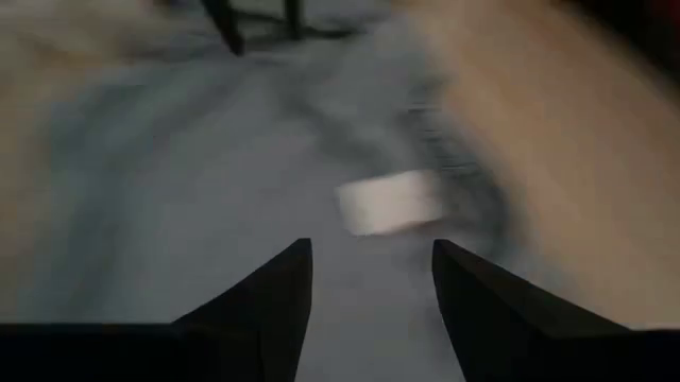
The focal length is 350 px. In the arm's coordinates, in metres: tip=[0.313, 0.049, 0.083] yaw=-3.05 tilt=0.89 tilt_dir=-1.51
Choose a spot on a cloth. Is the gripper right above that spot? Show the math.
Cloth: pixel (192, 180)
Where the gripper would land: (352, 315)
Error right in the picture: about -0.107 m
Error up in the picture: about 0.085 m
Picture right, in the arm's axes = (cos(yaw), sin(yaw)) = (cos(-3.05), sin(-3.05)) = (-0.996, -0.091)
Picture up, in the arm's axes = (-sin(yaw), cos(yaw)) = (0.091, -0.996)
Move = error right * picture right + error up * picture up = -0.107 * (-0.996, -0.091) + 0.085 * (0.091, -0.996) = (0.114, -0.075) m
Goal = tip + move = (0.313, 0.049) + (0.114, -0.075) = (0.427, -0.026) m
Length of the move = sqrt(0.114^2 + (-0.075)^2) = 0.136 m
Lined up (within 0.02 m)? 0.136 >= 0.02, so no
